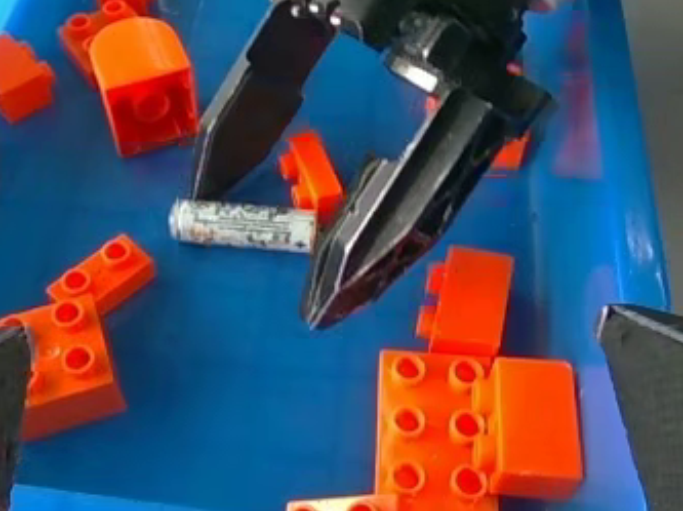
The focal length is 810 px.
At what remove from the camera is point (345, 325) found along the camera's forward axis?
23.0 cm

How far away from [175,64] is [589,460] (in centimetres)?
16.5

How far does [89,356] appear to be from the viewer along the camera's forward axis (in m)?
0.202

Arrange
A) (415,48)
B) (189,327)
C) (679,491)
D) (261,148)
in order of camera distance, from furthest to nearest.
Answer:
(261,148) > (189,327) > (415,48) > (679,491)

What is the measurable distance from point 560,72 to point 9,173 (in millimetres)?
175

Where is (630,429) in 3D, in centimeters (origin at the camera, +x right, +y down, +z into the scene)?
(3.4, 2.1, 9.8)

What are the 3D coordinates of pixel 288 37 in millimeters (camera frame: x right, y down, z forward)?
(-16, -63, 239)

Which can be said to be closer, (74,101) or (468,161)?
(468,161)

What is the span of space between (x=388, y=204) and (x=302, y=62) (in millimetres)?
69

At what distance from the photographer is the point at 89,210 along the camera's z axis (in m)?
0.253

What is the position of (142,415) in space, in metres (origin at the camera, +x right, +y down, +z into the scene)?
(-0.053, 0.043, 0.212)

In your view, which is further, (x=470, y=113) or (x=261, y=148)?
(x=261, y=148)

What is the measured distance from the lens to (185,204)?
24.3 cm

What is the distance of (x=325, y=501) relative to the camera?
18.9cm

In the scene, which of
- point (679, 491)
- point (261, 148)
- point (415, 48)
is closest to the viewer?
point (679, 491)

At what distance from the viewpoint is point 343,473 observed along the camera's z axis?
205 millimetres

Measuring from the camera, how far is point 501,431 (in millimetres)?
188

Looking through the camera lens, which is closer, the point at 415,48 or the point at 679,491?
the point at 679,491

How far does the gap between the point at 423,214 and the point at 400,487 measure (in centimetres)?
6.5

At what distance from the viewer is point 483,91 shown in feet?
0.636

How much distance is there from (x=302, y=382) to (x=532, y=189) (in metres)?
0.095

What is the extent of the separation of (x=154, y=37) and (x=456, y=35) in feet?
0.365

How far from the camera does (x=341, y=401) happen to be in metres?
0.216
